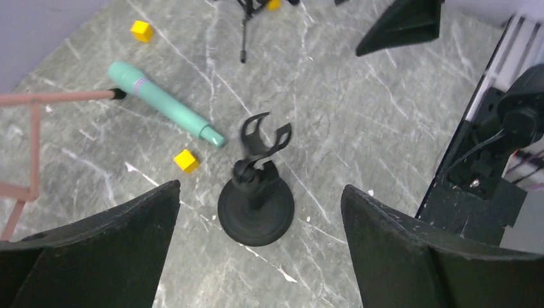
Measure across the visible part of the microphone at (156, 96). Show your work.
Actual size ≈ 23.6 cm
Opposite edges: (109, 66), (225, 139)
Apparent size = √((225 − 109)² + (139 − 66)²) = 137 px
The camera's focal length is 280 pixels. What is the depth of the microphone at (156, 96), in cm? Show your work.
Distance = focal length × actual size ÷ apparent size = 280 × 23.6 ÷ 137 = 48.2 cm
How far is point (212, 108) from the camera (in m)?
0.48
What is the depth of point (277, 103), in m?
0.48
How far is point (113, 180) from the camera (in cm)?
44.0
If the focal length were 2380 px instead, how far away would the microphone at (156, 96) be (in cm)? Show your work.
Distance = focal length × actual size ÷ apparent size = 2380 × 23.6 ÷ 137 = 410.0 cm
